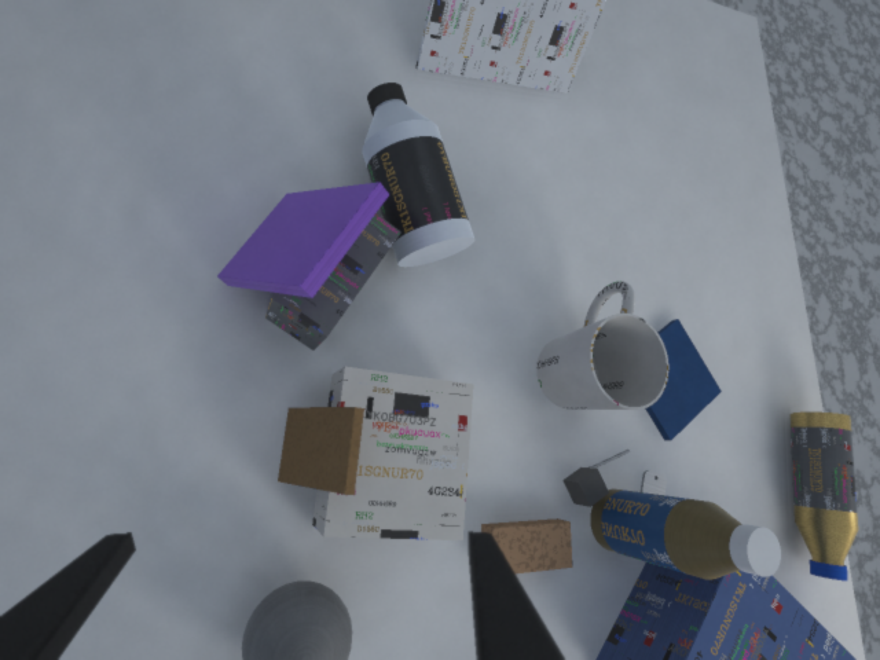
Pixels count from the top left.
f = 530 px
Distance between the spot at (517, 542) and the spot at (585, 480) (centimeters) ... 8 cm
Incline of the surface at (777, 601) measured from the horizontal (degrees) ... 0 deg
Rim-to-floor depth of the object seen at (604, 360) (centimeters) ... 8 cm
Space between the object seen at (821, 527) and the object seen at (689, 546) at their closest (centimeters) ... 18 cm
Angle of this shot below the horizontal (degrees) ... 66 deg
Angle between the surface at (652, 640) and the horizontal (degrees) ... 90 deg
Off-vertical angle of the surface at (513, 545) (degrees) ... 90 deg
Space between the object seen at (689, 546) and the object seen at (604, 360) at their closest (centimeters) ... 7 cm
